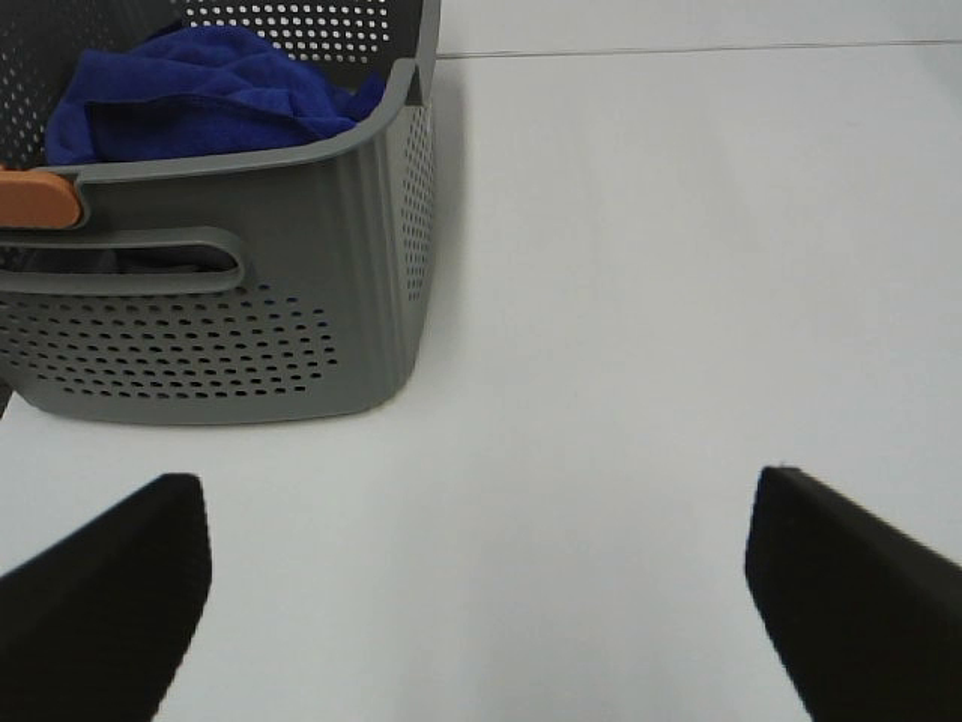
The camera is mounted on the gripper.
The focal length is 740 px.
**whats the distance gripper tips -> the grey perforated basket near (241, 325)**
Estimated at 10.2 inches.

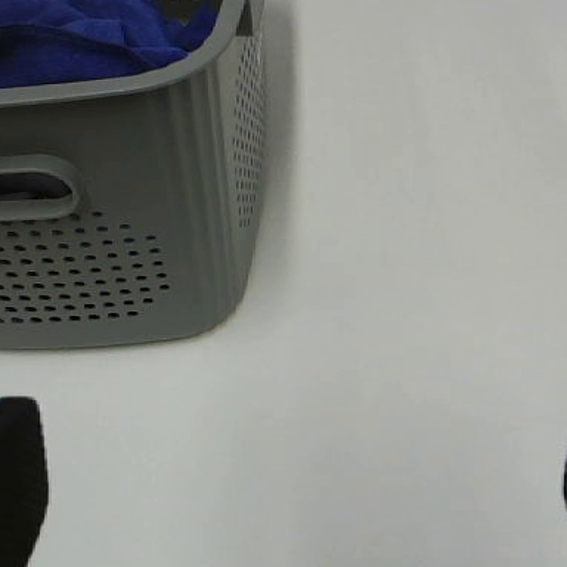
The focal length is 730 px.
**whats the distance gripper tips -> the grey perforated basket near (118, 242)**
Estimated at 9.8 inches.

